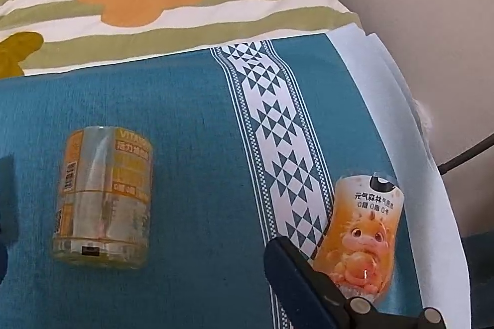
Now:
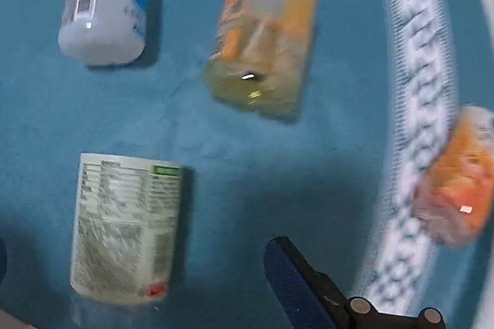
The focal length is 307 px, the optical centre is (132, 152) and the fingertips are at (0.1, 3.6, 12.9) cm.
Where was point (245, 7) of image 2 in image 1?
[75, 179]
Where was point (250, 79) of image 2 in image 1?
[90, 253]
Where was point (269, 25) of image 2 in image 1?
[99, 194]
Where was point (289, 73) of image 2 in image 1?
[128, 235]
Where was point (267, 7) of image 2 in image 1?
[95, 175]
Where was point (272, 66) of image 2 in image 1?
[108, 236]
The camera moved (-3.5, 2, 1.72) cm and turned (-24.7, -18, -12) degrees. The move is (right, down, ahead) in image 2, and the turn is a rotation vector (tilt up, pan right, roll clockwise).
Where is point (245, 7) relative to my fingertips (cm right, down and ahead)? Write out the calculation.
Match in image 1: (75, 179)
Lens distortion: too large to triangulate
Depth ~ 14.6 cm
Right of the camera ~ 6.1 cm
Down from the camera ~ -7.9 cm
Offset = (right, down, depth) - fingertips = (6.1, -7.9, 14.6) - (0.1, 3.6, 12.9) = (6.0, -11.5, 1.7) cm
Between the fingers? no
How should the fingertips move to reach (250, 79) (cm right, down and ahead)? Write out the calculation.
Match in image 1: (90, 253)
Lens distortion: too large to triangulate
Depth ~ 14.2 cm
Right of the camera ~ 5.8 cm
Down from the camera ~ -3.6 cm
Offset = (right, down, depth) - fingertips = (5.8, -3.6, 14.2) - (0.1, 3.6, 12.9) = (5.7, -7.2, 1.3) cm
Between the fingers? no
